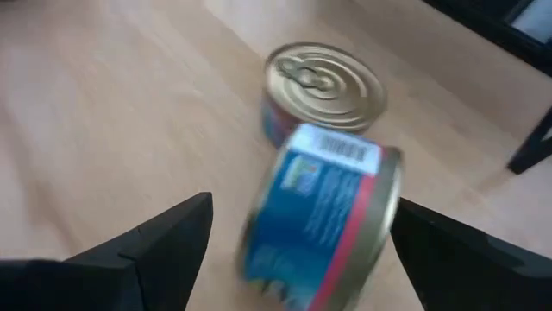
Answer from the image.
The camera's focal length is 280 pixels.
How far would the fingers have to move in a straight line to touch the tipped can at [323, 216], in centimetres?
1.7 centimetres

